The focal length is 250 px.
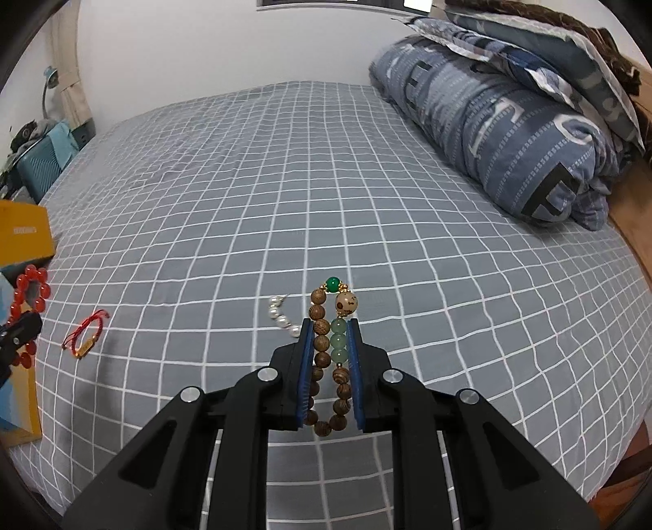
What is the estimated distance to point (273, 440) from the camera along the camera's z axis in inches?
6.57

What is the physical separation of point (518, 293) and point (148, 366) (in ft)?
1.428

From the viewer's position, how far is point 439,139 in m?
0.518

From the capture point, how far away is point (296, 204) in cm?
38.4

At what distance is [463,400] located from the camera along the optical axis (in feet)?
0.191

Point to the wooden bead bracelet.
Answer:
(322, 326)

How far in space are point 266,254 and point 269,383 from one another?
25.1cm

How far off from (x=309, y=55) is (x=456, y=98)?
0.701 meters

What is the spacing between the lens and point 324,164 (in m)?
0.489

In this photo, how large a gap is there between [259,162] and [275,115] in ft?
1.016

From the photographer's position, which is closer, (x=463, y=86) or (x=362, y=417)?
(x=362, y=417)

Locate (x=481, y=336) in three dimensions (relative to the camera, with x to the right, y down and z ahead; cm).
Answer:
(15.7, 7.5, 22.5)

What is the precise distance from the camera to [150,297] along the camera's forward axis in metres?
0.250

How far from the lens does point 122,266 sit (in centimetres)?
28.1

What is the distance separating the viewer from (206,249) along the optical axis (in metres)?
0.310

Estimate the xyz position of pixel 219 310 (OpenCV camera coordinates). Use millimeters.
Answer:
(-122, 48, 245)

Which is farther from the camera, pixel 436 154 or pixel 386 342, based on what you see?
pixel 436 154

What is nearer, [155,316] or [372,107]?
[155,316]
